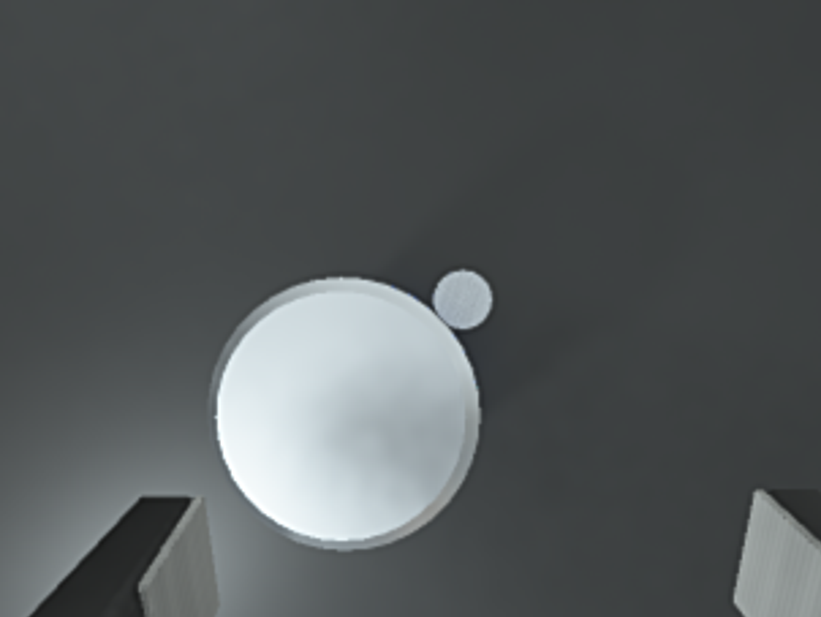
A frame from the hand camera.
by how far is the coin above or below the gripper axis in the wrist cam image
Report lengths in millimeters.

Just 3mm up.

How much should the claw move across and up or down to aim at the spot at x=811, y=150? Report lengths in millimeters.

Translate 160mm to the right and 65mm up.

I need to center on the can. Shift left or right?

For the can, it's left.

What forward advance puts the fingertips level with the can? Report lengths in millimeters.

Approx. 63mm.

